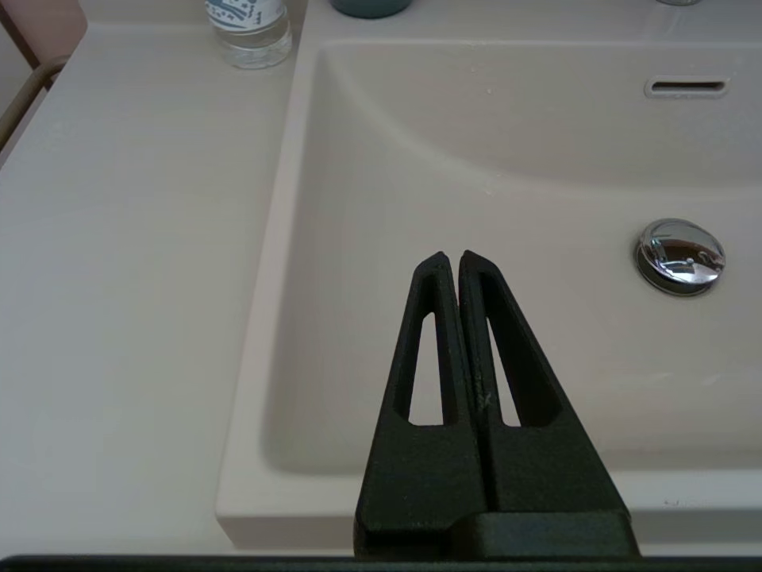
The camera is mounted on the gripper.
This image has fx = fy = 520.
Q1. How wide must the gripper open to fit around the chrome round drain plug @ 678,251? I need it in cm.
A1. 7.1 centimeters

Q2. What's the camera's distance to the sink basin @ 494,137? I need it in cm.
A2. 45.2 centimeters

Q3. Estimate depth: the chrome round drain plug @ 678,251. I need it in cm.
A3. 43.5 centimeters

